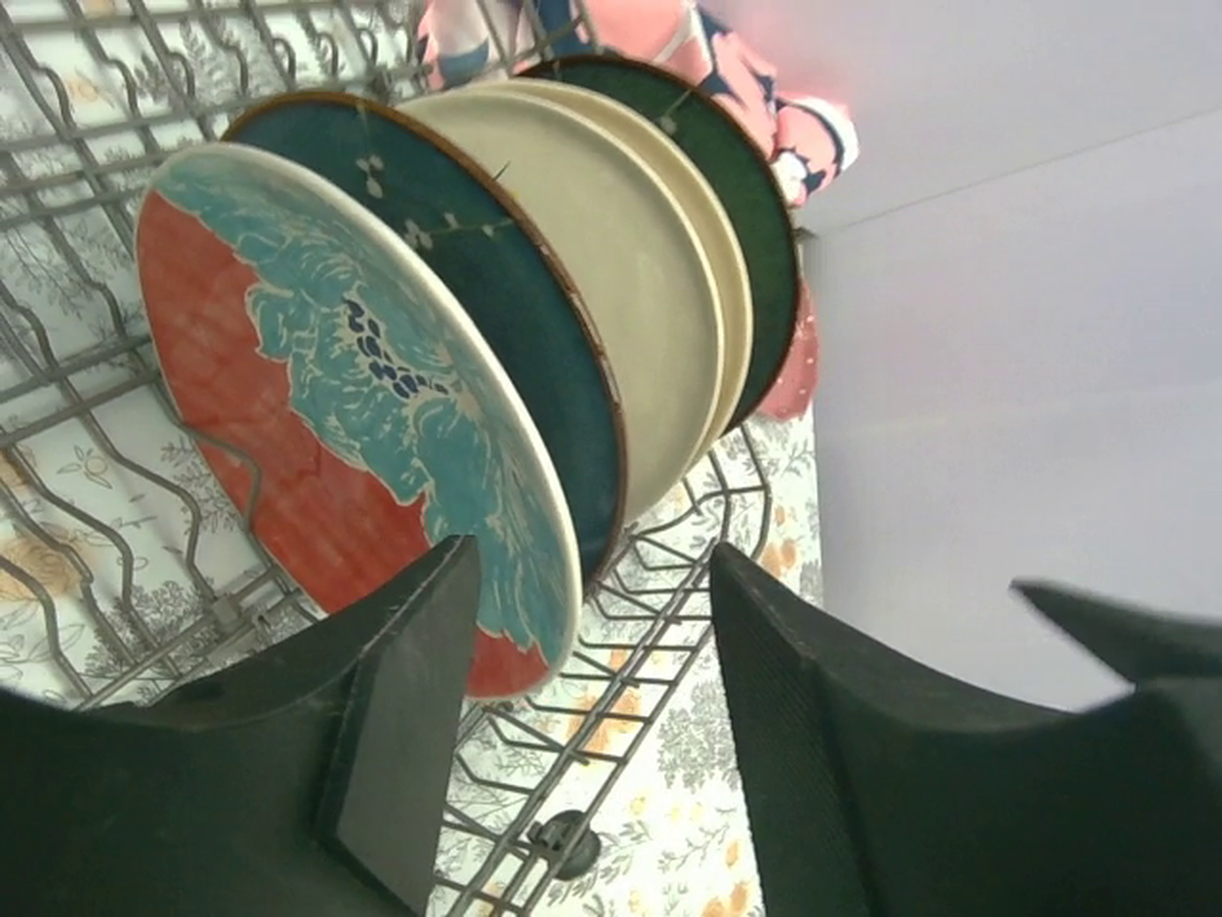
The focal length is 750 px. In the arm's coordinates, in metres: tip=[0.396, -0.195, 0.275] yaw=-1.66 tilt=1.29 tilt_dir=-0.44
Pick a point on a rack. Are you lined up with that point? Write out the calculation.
Rack: at (138, 591)
Where the gripper would land if lowered vertically: (128, 602)
Gap right in the picture ≈ 0.005 m
Gap up in the picture ≈ 0.005 m
Picture right, in the arm's axes = (cos(yaw), sin(yaw)) = (cos(-1.66), sin(-1.66)) = (-0.089, -0.996)
Picture up, in the arm's axes = (-sin(yaw), cos(yaw)) = (0.996, -0.089)
Move = gap right × picture right + gap up × picture up = 0.005 × (-0.089, -0.996) + 0.005 × (0.996, -0.089) = (0.005, -0.005) m
Goal = tip + move = (0.396, -0.195) + (0.005, -0.005) = (0.401, -0.200) m
Distance to move = √(0.005² + (-0.005)²) = 0.007 m
Lined up (within 0.02 m)? 0.007 < 0.02, so yes
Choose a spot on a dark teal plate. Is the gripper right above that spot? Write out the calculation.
Dark teal plate: at (413, 180)
Where the gripper would land if lowered vertically: (128, 602)
Gap right in the picture ≈ 0.008 m
Gap up in the picture ≈ 0.127 m
Picture right, in the arm's axes = (cos(yaw), sin(yaw)) = (cos(-1.66), sin(-1.66)) = (-0.089, -0.996)
Picture up, in the arm's axes = (-sin(yaw), cos(yaw)) = (0.996, -0.089)
Move = gap right × picture right + gap up × picture up = 0.008 × (-0.089, -0.996) + 0.127 × (0.996, -0.089) = (0.126, -0.019) m
Goal = tip + move = (0.396, -0.195) + (0.126, -0.019) = (0.522, -0.214) m
Distance to move = √(0.126² + (-0.019)²) = 0.127 m
Lined up (within 0.02 m)? 0.127 ≥ 0.02, so no
